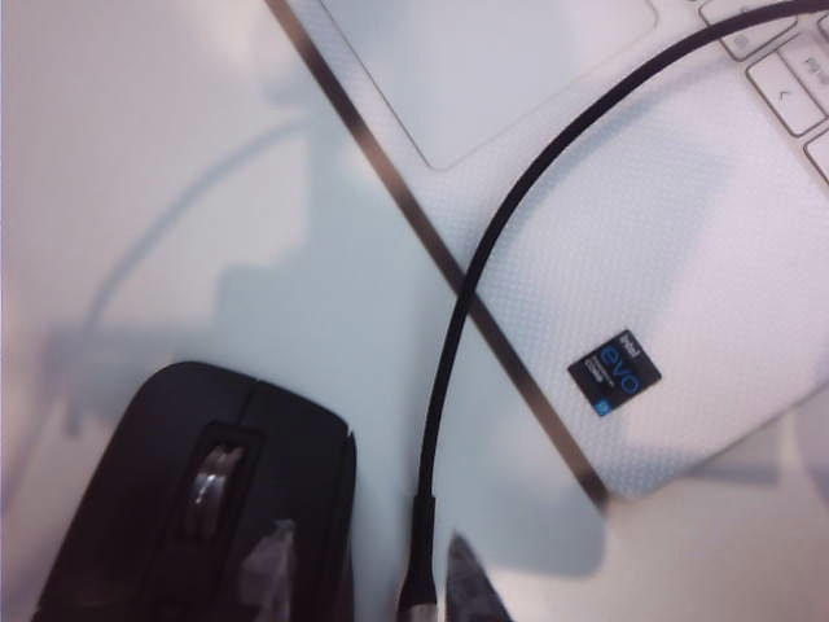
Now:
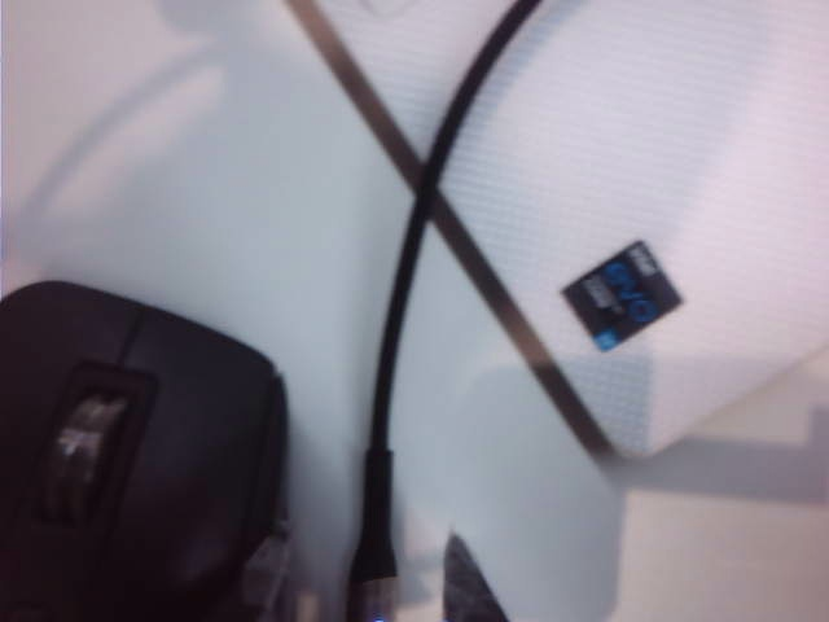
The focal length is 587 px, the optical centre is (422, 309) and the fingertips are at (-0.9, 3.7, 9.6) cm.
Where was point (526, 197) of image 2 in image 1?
[540, 297]
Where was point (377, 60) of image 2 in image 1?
[432, 199]
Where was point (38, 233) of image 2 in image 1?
[181, 330]
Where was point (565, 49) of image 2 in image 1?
[570, 191]
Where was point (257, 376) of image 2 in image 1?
[335, 435]
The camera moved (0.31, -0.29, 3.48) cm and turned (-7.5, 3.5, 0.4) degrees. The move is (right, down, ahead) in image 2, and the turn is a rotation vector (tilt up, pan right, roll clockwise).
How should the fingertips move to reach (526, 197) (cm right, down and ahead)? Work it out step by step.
Same point in image 1: (540, 297)
Lens distortion: small, but the parallax is too slight for a reliable depth
Depth by eye ≈ 11.0 cm
Right of the camera = (x − centre x) × depth ÷ focal length = (526 − 422) × 11.0 ÷ 587 = 1.9 cm
Down from the camera = (y − centre y) × depth ÷ focal length = (197 − 309) × 11.0 ÷ 587 = -2.1 cm
From the fingertips = (right, down, depth) − fingertips = (1.9, -2.1, 11.0) − (-0.9, 3.7, 9.6) = (2.8, -5.8, 1.4) cm
Would closing now pinch that exact spot? no
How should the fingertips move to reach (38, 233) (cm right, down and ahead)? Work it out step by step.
Same point in image 1: (181, 330)
Lens distortion: small
Corrected for the turn = (181, 330) rotated by (7.5, -3.5, -0.4) degrees = (137, 254)
Shift in x = 137 − 38 = 99 px
Pixels from centre = 137 − 422 = -285 px
Depth = (focal length × move right − pixels from centre × move ahead) ÷ shift = (587 × 0.31 − (-285) × 3.48) ÷ 99 = (181.97 − (-991.8)) ÷ 99 = 1173.77 ÷ 99 = 11.9 cm
Right of the camera = (x − centre x) × depth ÷ focal length = (38 − 422) × 11.9 ÷ 587 = -7.8 cm
Down from the camera = (y − centre y) × depth ÷ focal length = (233 − 309) × 11.9 ÷ 587 = -1.5 cm
From the fingertips = (right, down, depth) − fingertips = (-7.8, -1.5, 11.9) − (-0.9, 3.7, 9.6) = (-6.9, -5.2, 2.3) cm
Would closing now pinch that exact spot? no
